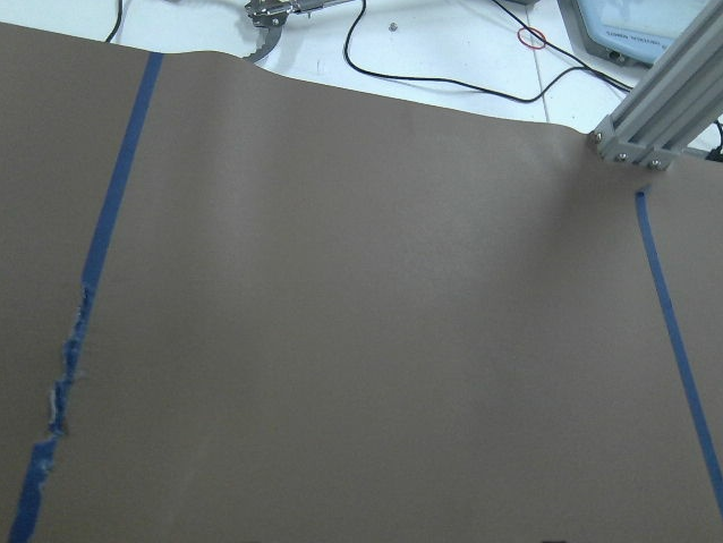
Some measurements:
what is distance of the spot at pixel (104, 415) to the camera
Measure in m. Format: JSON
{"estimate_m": 0.273}

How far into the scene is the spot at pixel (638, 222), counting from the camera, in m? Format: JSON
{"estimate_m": 0.427}

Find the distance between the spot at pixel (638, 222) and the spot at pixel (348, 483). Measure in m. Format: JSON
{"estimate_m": 0.313}

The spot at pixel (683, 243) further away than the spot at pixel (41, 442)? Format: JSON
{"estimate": true}

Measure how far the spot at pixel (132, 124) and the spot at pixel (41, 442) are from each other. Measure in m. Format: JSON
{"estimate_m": 0.213}

